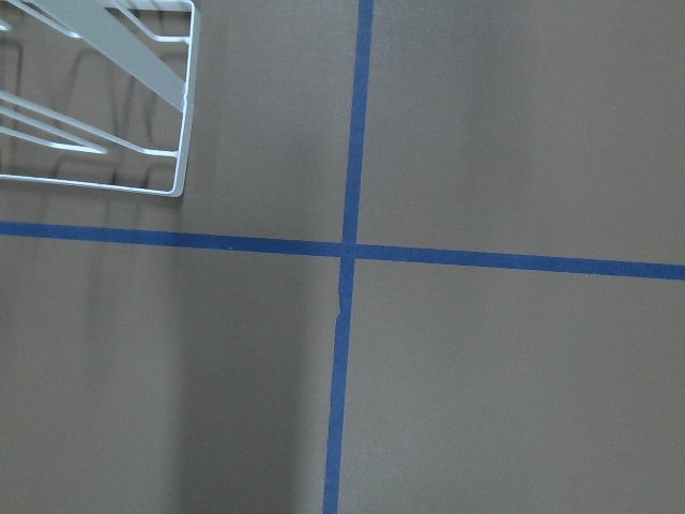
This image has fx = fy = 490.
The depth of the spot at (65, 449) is 34.8 centimeters.
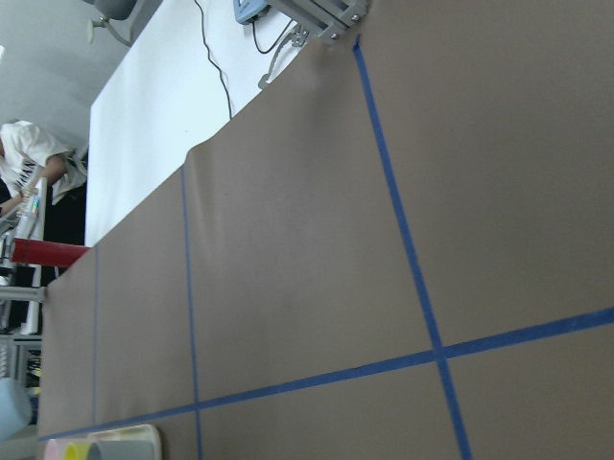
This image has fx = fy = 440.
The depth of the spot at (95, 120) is 120.3 centimeters.
